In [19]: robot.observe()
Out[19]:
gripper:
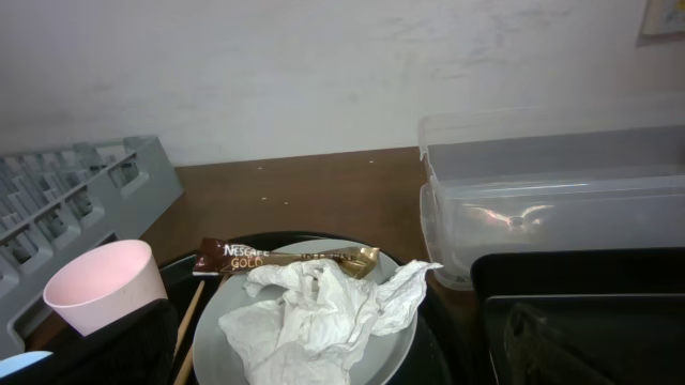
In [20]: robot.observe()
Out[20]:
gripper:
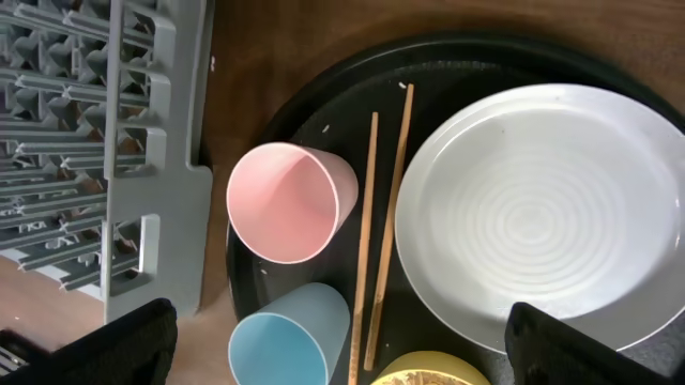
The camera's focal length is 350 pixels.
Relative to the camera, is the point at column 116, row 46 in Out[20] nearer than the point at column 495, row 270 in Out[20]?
Yep.
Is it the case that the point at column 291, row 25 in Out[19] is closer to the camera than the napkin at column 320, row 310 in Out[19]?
Nope.
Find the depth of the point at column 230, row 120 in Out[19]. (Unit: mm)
638 millimetres.
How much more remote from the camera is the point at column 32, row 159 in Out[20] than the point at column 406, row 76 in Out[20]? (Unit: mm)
133 millimetres.
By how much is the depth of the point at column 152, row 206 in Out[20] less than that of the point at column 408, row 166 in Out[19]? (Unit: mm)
272 millimetres.
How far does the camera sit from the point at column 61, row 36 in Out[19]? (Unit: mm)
600 millimetres.
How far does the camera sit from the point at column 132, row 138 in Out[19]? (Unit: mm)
564 millimetres.
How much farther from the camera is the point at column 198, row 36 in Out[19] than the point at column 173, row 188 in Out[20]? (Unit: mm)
274 millimetres.
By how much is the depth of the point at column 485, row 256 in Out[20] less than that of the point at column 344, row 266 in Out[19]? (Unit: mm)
67 millimetres.
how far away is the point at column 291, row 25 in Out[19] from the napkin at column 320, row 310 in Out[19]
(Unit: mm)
439 millimetres.
